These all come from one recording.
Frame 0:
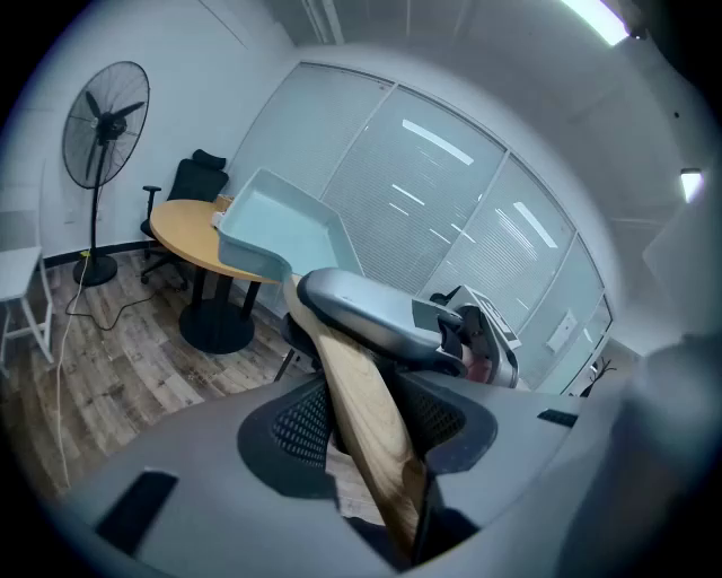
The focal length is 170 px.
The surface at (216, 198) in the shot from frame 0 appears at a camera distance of 117 cm.
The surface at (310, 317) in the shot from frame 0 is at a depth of 10 cm.
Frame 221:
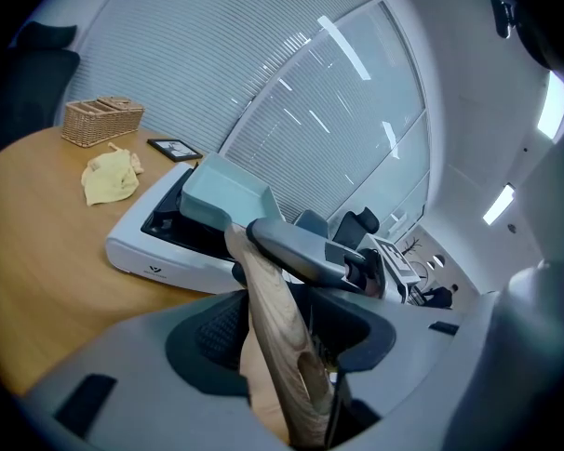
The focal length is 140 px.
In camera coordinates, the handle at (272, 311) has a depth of 7 cm.
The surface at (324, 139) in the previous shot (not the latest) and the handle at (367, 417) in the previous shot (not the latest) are 165 cm apart.
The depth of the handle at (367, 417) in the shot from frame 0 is 7 cm.
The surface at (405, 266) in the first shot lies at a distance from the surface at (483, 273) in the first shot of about 60 cm.
